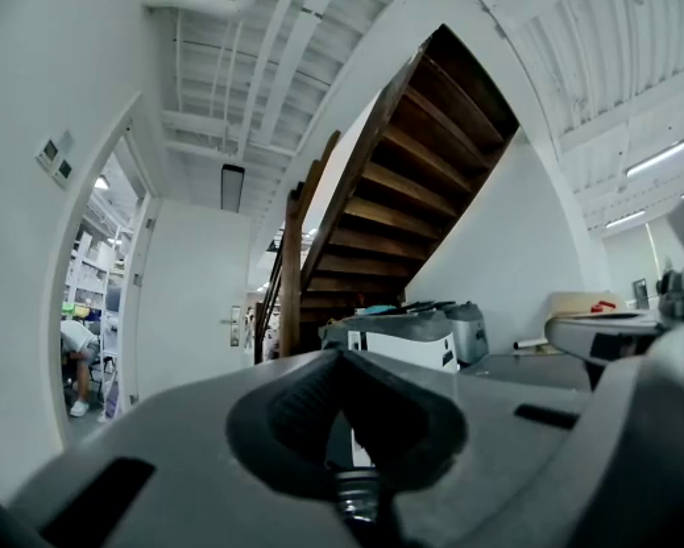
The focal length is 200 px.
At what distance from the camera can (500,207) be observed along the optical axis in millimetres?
1429

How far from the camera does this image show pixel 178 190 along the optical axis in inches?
66.42

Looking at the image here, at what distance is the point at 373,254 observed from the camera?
1.89 metres

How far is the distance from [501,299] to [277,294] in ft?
7.69

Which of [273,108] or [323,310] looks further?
[323,310]

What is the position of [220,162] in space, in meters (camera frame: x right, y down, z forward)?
(-1.235, -1.105, 1.629)

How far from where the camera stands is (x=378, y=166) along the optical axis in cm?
121.4

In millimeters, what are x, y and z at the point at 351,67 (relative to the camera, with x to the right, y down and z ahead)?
(55, -1118, 750)

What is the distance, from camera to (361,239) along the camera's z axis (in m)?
1.63

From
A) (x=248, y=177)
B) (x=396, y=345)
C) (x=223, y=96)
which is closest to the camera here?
(x=396, y=345)

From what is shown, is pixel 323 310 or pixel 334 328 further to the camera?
pixel 323 310

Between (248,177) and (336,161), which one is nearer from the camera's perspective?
(336,161)

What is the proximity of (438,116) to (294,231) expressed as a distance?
152.8cm

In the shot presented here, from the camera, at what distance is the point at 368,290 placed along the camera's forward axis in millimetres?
2140

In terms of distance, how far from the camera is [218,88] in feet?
2.87

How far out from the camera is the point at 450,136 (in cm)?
109.8

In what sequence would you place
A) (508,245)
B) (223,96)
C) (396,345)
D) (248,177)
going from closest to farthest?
(396,345) → (223,96) → (508,245) → (248,177)

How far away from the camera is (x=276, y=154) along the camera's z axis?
165.7 cm

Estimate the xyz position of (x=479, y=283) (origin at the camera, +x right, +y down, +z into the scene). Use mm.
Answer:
(1245, 113, 1612)

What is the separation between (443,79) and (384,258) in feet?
5.23

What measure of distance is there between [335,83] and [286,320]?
1794 mm

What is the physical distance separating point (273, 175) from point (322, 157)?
2.766 ft

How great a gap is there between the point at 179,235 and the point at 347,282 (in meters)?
1.59
